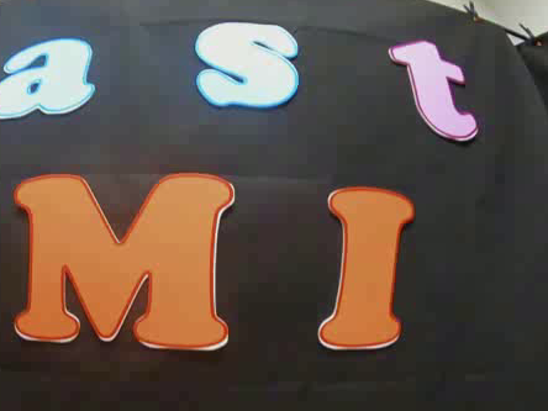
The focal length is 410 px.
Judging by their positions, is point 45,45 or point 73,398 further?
point 45,45

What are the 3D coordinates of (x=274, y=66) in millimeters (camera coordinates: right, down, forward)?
(17, -291, 691)

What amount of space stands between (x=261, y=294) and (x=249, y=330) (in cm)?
6.6

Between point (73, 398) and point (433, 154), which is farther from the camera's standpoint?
point (433, 154)

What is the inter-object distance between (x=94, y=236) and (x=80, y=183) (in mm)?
104

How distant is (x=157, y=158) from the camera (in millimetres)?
615

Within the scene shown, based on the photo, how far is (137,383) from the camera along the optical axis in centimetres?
54.5

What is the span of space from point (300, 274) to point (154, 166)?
29.9 cm

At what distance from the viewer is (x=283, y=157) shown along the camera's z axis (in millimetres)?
645

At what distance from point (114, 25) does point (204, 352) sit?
0.712 metres

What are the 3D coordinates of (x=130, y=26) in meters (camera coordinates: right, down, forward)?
(-0.239, -0.416, 0.675)

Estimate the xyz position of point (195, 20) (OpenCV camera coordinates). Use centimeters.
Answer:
(-11.8, -42.3, 69.8)

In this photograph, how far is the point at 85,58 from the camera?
64.5 centimetres

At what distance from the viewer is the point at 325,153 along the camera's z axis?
65.8 centimetres

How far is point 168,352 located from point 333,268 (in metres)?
0.303

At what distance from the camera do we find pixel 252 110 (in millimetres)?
658

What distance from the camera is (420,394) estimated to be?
2.023ft

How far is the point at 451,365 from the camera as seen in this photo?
2.079 ft

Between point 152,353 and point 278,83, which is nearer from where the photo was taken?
point 152,353

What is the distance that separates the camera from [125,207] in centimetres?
58.8

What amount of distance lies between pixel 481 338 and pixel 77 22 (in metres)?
1.037
